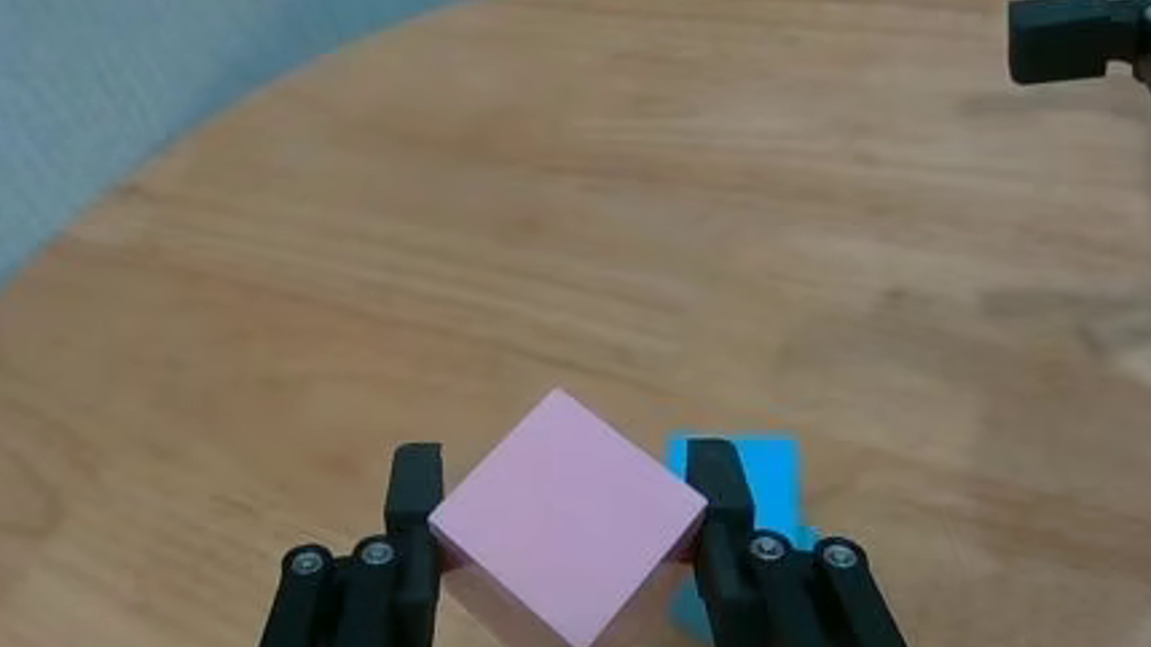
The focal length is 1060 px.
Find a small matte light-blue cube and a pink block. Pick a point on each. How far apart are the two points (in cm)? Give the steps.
Small matte light-blue cube: pixel (768, 457), depth ≈ 24.1 cm
Pink block: pixel (567, 530), depth ≈ 14.9 cm
Difference across the image ≈ 5.4 cm
Depth difference = 24.1 − 14.9 = 9.2 cm
Straight-line distance = √(difference across the image² + depth difference²) = √(5.4² + 9.2²) = 10.7 cm
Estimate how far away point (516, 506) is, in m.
0.15
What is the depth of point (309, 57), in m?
0.54
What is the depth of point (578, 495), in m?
0.15
